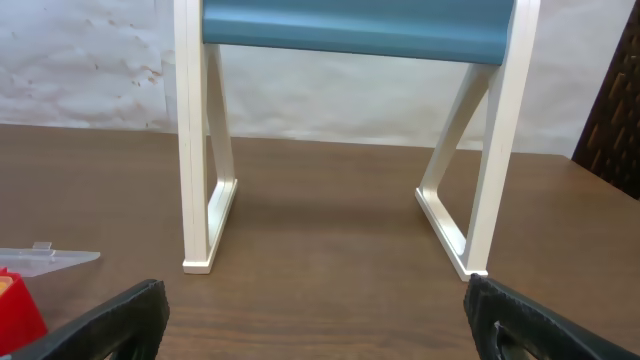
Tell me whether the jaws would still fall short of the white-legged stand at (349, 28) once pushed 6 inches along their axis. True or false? True
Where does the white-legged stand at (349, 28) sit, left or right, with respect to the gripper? Hmm, right.
